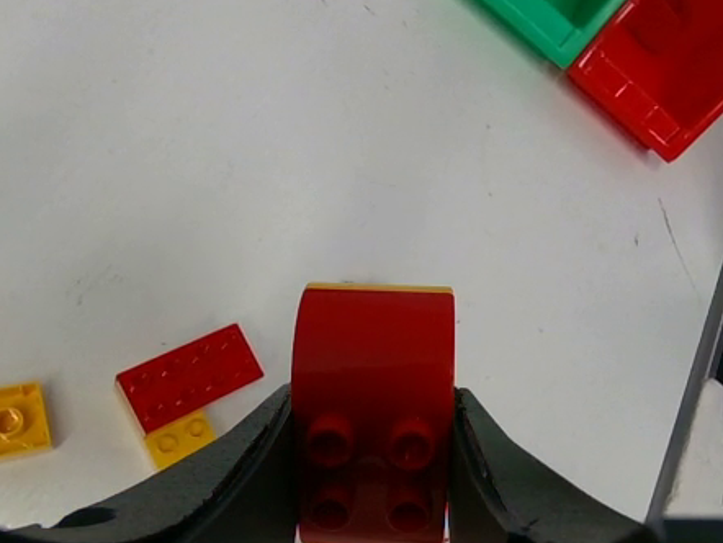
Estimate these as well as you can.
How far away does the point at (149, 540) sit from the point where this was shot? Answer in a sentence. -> In camera coordinates, the point at (149, 540) has a depth of 0.061 metres.
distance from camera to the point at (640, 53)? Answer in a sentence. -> In camera coordinates, the point at (640, 53) has a depth of 0.600 metres.
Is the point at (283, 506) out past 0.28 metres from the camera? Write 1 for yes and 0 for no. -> 0
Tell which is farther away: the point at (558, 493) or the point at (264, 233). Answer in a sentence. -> In this photo, of the point at (558, 493) and the point at (264, 233), the more distant one is the point at (264, 233).
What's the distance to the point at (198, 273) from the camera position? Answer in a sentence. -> The photo places the point at (198, 273) at a depth of 0.372 metres.
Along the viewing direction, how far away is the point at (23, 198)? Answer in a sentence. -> The distance from the camera to the point at (23, 198) comes out to 0.351 metres.
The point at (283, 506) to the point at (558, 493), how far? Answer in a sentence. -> The real-world distance between the point at (283, 506) and the point at (558, 493) is approximately 0.053 metres.
